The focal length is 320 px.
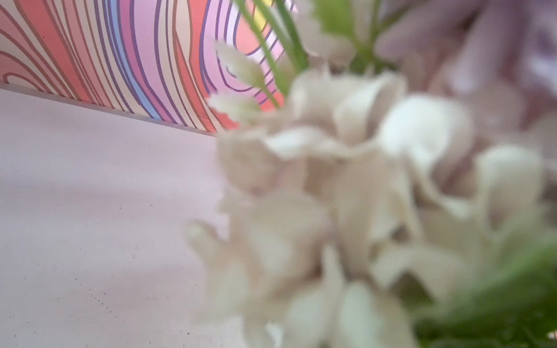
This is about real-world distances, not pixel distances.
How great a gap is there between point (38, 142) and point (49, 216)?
0.340ft

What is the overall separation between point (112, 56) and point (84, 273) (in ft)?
0.99

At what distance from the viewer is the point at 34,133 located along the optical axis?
407 mm

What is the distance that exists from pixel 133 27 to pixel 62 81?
0.394 feet

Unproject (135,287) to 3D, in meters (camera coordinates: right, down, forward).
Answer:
(-0.137, 0.106, 0.327)

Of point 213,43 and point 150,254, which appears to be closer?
point 150,254

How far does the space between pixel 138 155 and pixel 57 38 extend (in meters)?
0.16

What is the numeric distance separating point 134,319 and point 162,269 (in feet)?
0.19

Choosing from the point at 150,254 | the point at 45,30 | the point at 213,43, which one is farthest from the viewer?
the point at 213,43

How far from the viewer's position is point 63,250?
32.3 cm

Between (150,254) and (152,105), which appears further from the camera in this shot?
(152,105)

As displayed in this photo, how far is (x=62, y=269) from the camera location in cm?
31.0

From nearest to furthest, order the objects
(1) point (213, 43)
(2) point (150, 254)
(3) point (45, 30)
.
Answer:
(2) point (150, 254) → (3) point (45, 30) → (1) point (213, 43)

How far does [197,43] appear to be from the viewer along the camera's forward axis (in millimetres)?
520

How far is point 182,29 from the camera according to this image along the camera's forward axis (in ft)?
1.64

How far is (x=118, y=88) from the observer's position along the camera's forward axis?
0.52 meters

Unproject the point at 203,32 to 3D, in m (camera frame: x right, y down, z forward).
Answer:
(-0.108, -0.198, 0.513)

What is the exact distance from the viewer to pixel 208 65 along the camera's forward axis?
54.9 centimetres

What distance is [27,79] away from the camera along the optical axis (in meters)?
0.47

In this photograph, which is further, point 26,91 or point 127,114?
point 127,114

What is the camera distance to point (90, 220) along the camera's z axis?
35.8 centimetres

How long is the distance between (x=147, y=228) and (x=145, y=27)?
0.885 feet

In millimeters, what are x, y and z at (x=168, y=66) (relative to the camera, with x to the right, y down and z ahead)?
(-164, -153, 527)
